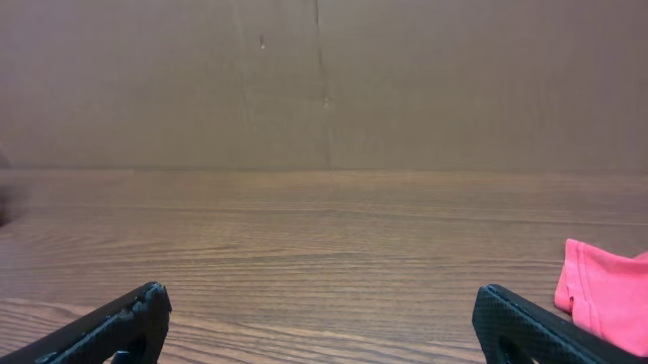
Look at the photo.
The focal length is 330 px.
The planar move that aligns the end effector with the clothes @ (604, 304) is 10.3 in to the right and 6.2 in down.
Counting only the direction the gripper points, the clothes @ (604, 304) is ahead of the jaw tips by 6.1 in.
